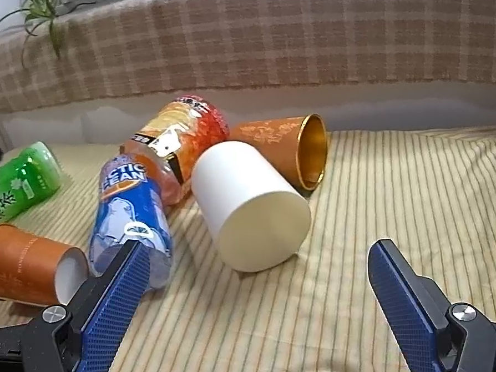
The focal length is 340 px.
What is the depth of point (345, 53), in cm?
37.9
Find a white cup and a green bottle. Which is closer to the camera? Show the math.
White cup: at (258, 220), depth ≈ 22.9 cm
Green bottle: at (30, 177), depth ≈ 34.1 cm
Depths: 22.9 < 34.1
Closer: white cup
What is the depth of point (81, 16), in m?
0.406
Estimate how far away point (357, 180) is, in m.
0.335
